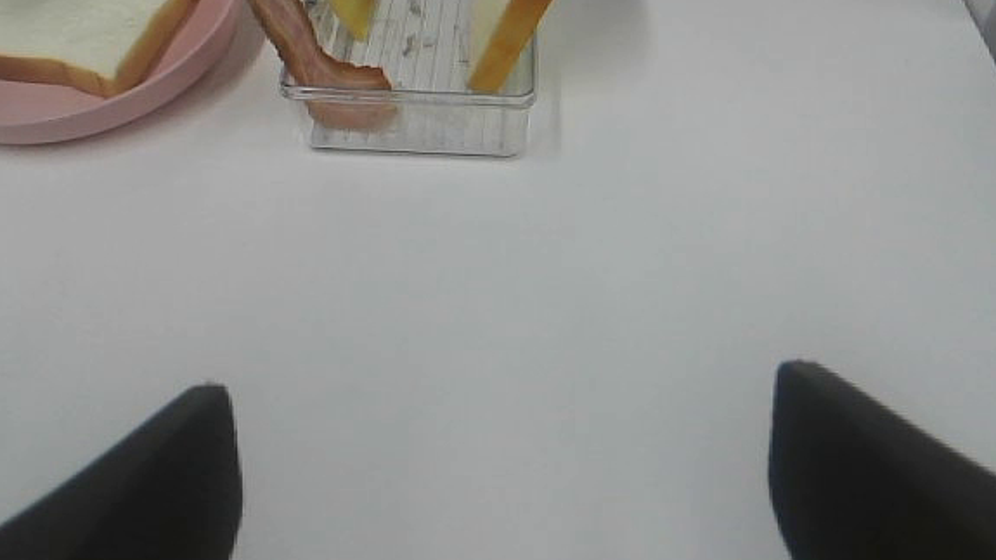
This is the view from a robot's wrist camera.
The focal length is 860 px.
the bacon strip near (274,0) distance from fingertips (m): 0.362
